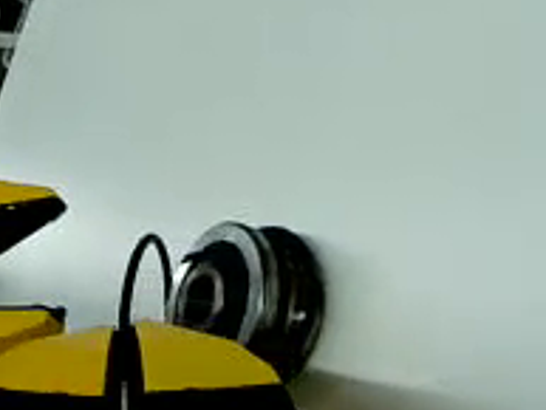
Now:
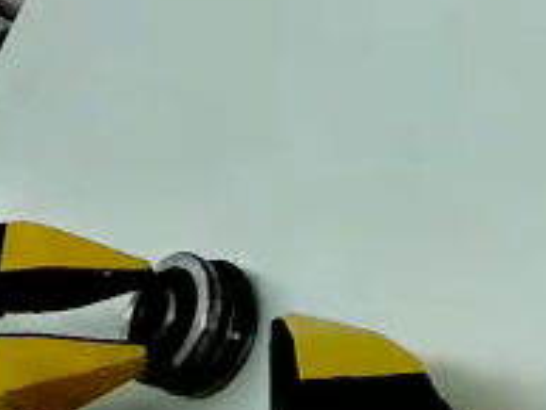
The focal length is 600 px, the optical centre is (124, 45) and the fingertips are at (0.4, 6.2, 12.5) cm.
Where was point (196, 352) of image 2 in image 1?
[258, 337]
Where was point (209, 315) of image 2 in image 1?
[265, 296]
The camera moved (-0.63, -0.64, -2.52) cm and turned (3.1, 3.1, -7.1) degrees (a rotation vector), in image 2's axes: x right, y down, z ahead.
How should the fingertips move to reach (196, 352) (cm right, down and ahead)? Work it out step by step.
Same point in image 1: (258, 337)
Lens distortion: too large to triangulate
Depth by eye ≈ 14.3 cm
Right of the camera ≈ 1.9 cm
Down from the camera ≈ 8.1 cm
Offset = (right, down, depth) − fingertips = (1.9, 8.1, 14.3) − (0.4, 6.2, 12.5) = (1.5, 1.9, 1.8) cm
Between the fingers? no
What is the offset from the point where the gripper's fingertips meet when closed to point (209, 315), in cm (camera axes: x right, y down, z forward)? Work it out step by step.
Same point in image 1: (265, 296)
Lens distortion: too large to triangulate
Depth by eye ≈ 14.6 cm
Right of the camera ≈ 2.2 cm
Down from the camera ≈ 7.1 cm
Offset = (right, down, depth) − fingertips = (2.2, 7.1, 14.6) − (0.4, 6.2, 12.5) = (1.8, 0.9, 2.1) cm
Between the fingers? no
